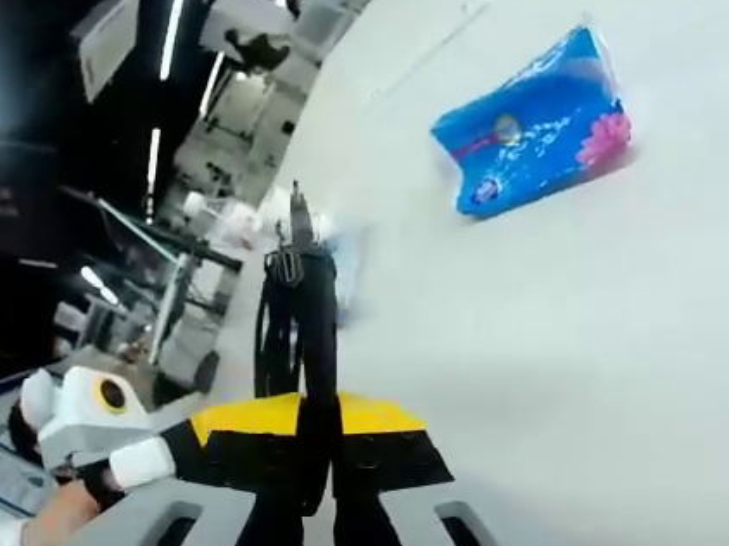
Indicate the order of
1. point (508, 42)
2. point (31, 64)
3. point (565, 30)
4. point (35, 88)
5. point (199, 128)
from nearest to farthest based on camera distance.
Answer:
point (565, 30) → point (508, 42) → point (31, 64) → point (35, 88) → point (199, 128)

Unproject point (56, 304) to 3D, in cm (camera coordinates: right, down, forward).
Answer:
(-390.8, 55.8, 346.5)

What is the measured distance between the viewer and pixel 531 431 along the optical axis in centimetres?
14.5

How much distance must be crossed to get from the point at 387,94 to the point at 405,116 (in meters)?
0.10

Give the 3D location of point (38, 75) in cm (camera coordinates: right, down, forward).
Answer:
(-266.8, -159.1, 177.2)

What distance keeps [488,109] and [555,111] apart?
0.148ft

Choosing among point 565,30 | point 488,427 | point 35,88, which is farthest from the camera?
point 35,88

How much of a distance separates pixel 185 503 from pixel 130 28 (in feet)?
13.40

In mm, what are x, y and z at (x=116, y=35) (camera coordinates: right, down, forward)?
(-2259, -2191, 2274)

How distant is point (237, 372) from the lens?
576 millimetres

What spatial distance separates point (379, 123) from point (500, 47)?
0.21 meters

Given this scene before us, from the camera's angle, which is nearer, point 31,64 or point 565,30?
point 565,30

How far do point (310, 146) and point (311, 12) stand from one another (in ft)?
8.13

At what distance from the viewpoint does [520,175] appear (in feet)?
0.66

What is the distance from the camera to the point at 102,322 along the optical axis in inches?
142.48

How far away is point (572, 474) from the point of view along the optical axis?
117 mm

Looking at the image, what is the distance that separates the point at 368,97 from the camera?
0.52 m

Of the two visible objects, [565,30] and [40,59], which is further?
[40,59]

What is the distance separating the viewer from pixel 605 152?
14.7 cm

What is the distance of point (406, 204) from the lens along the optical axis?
1.044ft

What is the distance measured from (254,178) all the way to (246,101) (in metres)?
1.11

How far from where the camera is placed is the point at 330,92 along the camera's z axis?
0.79 m
